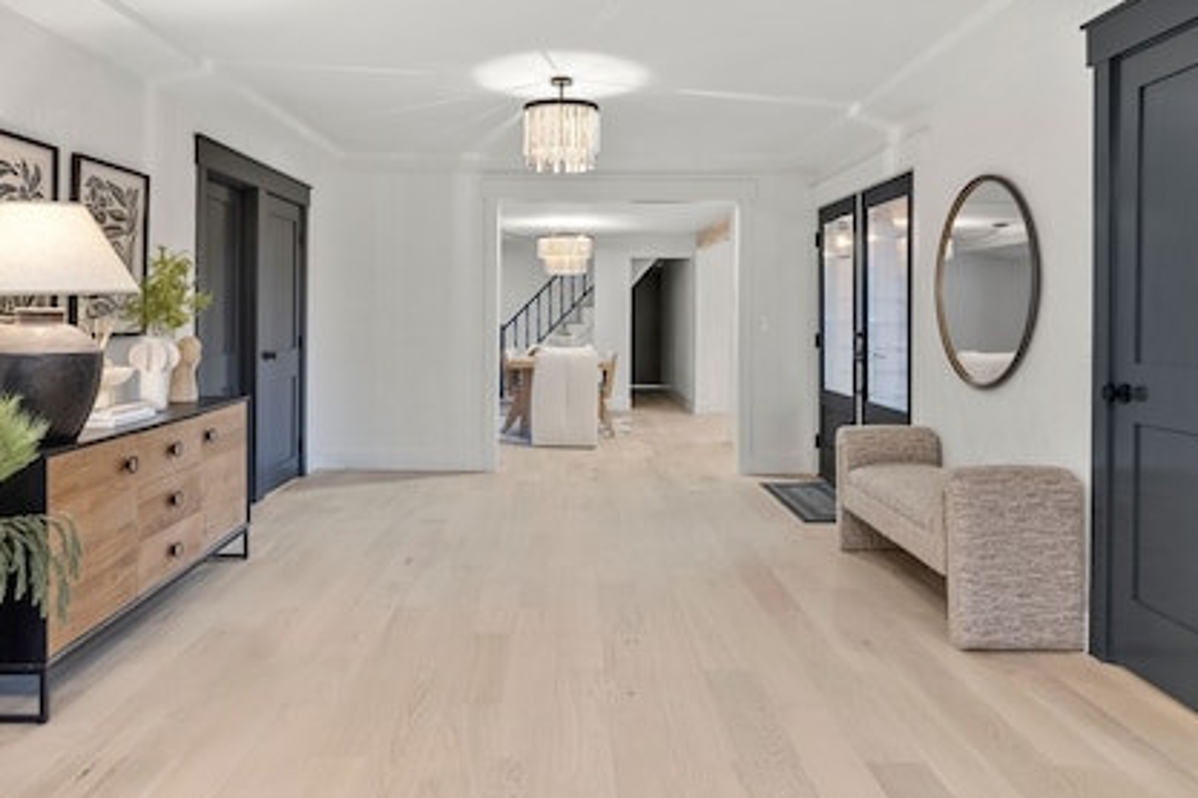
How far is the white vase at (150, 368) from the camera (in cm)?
371.1
